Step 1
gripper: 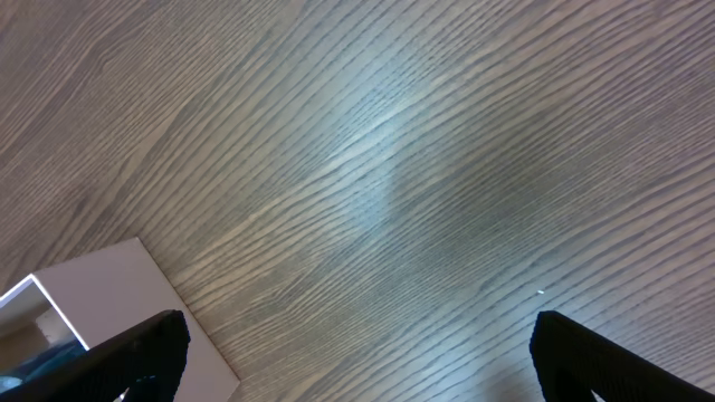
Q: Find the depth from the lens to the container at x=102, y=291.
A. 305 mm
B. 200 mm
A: A
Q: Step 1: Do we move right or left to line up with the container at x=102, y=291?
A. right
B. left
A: B
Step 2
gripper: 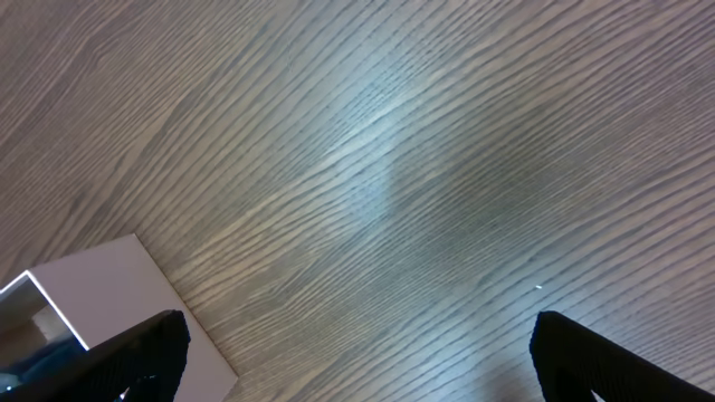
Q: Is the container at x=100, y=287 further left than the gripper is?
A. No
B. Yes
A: B
